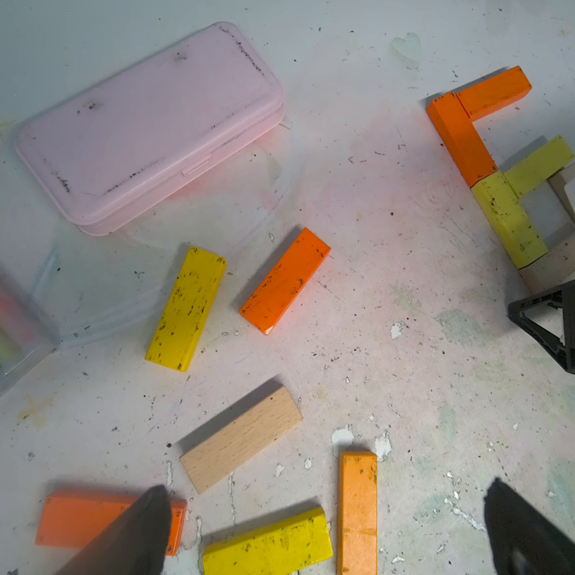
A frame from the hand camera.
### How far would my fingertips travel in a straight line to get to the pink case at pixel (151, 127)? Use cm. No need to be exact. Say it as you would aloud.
twenty-seven centimetres

